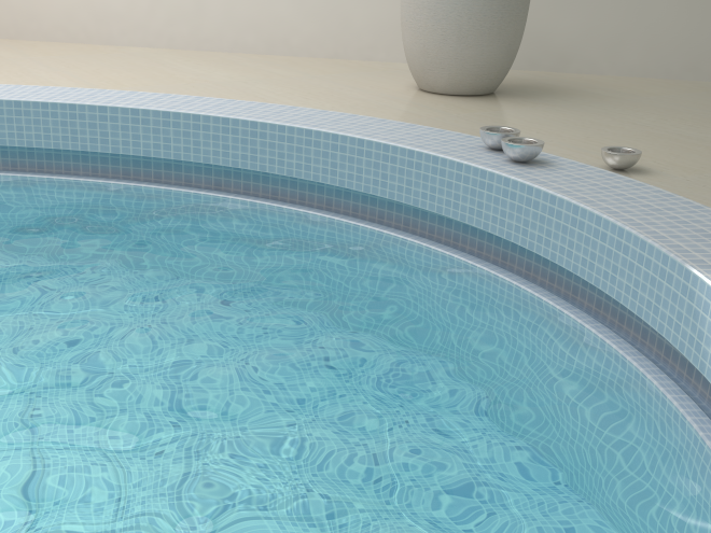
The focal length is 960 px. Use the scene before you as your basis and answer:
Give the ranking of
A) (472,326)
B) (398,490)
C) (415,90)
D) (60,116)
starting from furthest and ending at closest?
(415,90) > (60,116) > (472,326) > (398,490)

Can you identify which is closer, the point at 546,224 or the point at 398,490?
the point at 398,490

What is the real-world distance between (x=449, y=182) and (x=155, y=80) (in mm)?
2365

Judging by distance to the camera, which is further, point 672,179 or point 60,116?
point 60,116

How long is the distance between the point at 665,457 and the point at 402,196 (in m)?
1.58

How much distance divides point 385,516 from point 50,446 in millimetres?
741

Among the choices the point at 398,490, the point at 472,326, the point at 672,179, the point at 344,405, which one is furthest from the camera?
the point at 672,179

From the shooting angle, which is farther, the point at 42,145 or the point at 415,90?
the point at 415,90

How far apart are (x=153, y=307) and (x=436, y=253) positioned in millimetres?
1072

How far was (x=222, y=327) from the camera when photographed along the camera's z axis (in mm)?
2659

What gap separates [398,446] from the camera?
6.89 ft

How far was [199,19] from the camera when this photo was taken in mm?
6195

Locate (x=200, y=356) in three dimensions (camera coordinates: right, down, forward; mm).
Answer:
(-405, 237, 2474)

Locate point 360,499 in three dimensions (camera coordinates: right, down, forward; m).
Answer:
(0.01, 0.46, 1.90)

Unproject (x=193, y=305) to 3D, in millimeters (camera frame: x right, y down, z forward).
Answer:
(-481, 115, 2805)

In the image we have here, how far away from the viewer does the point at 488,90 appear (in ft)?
16.3

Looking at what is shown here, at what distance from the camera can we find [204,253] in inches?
128

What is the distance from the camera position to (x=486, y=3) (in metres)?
4.67

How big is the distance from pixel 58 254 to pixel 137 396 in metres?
1.10

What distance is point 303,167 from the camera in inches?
146

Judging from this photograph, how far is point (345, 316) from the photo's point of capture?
2.79m

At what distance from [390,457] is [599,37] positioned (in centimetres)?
431

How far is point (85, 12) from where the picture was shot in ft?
20.8
